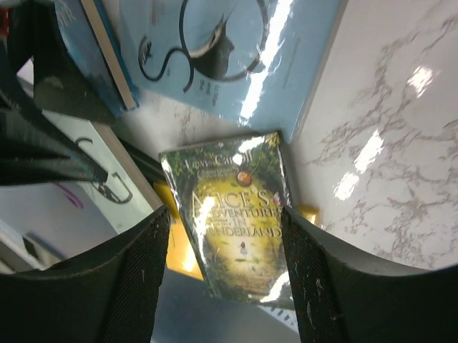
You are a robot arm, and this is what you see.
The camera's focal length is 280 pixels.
(1) Tell me the distance from the camera to the light blue book @ x=239, y=60. I need it in cm. Tell me briefly.
Solution: 25.5 cm.
(2) What is the lateral distance, with direction, from the gripper tips to the light blue book @ x=239, y=60 (cm)? Tell me briefly.
Solution: 1.4 cm right, more or less.
